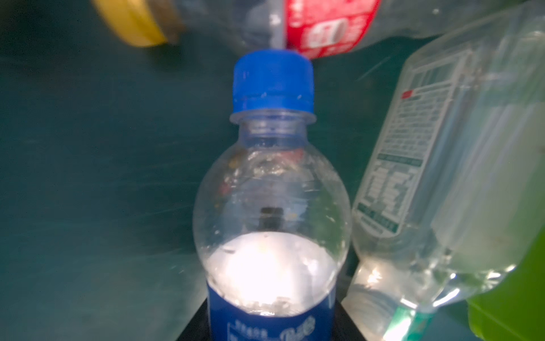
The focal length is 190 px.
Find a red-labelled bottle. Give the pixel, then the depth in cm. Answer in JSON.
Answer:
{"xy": [330, 26], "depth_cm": 6.4}

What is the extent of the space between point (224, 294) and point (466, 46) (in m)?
0.123

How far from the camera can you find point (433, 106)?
81 mm

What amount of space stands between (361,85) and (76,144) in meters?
0.153

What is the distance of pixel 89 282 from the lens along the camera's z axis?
102 mm

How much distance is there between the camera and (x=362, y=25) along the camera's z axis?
0.066m

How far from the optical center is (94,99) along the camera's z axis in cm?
9.0

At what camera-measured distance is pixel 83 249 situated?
3.89 inches

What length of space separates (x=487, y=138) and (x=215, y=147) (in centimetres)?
11.2

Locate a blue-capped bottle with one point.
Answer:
[271, 192]

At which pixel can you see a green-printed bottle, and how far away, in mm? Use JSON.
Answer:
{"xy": [427, 147], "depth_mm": 79}

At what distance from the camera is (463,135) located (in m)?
0.071

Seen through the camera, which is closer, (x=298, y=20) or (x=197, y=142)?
(x=298, y=20)

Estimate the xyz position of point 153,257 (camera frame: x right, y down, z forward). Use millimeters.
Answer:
(-65, 40, 106)

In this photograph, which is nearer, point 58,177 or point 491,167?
point 491,167

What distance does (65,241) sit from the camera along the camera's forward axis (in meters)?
0.097

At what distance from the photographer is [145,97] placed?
3.67 inches

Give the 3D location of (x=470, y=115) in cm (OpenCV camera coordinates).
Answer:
(7.3, -2.2, 6.9)

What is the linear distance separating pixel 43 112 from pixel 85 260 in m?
0.070
